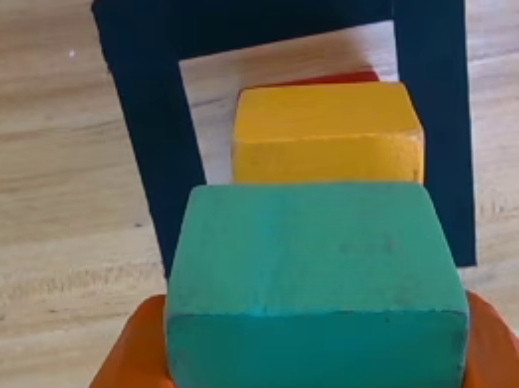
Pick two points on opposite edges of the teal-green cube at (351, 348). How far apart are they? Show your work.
Physical span ~ 4.4 cm
Opposite edges: (168, 352), (466, 347)
Span in the image = sqrt((466 - 168)**2 + (352 - 347)**2) = 298 px
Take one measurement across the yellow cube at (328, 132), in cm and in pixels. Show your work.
Physical span ~ 3.8 cm
Opposite edges: (233, 132), (422, 132)
Span in the image = 422 - 233 = 189 px
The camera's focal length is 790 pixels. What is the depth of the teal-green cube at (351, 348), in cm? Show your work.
Depth = focal length * physical span / span in the image = 790 * 4.4 / 298 = 11.7 cm
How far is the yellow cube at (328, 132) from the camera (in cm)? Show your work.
Depth = focal length * physical span / span in the image = 790 * 3.8 / 189 = 15.9 cm
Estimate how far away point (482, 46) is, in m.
0.22
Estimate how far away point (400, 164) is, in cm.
15.6
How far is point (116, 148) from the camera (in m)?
0.24
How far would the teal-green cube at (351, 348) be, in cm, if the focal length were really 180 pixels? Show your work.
Depth = focal length * physical span / span in the image = 180 * 4.4 / 298 = 2.7 cm
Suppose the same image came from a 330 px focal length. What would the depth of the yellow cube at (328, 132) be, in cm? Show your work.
Depth = focal length * physical span / span in the image = 330 * 3.8 / 189 = 6.6 cm
